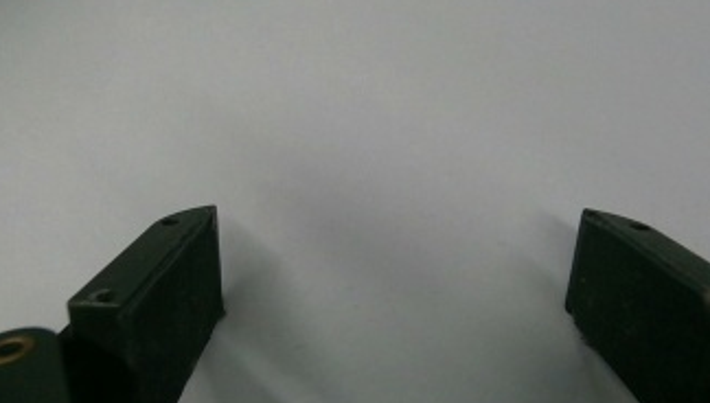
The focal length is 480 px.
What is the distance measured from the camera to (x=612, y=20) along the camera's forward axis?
0.147 m

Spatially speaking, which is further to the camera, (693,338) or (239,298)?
(239,298)

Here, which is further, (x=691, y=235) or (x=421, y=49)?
(x=421, y=49)

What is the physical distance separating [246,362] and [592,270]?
0.068 meters

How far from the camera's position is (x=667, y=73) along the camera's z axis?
5.36 inches

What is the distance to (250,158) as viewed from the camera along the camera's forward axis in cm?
12.0

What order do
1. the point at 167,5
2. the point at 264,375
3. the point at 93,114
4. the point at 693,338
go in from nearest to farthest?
the point at 693,338 → the point at 264,375 → the point at 93,114 → the point at 167,5

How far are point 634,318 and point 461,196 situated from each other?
0.162 feet

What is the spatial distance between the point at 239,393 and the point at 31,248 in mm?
60

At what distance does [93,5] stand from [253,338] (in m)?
0.119

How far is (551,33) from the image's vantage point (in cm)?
14.3

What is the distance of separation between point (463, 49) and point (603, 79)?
0.040 meters

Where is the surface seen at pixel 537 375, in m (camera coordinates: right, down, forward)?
(0.037, 0.035, 0.096)

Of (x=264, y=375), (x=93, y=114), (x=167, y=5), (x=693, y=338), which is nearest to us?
(x=693, y=338)

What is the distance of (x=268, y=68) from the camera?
0.134 meters

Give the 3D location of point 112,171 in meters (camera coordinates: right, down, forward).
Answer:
(-0.061, -0.007, 0.117)

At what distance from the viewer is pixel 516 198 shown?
0.379 feet

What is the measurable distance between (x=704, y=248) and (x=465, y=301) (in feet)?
0.191

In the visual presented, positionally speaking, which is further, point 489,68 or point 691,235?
point 489,68

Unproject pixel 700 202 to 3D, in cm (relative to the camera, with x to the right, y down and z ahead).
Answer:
(8.4, 0.0, 11.6)

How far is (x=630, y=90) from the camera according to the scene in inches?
5.23

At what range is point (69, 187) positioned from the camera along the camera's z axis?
115 mm

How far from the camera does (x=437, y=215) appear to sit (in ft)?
0.371
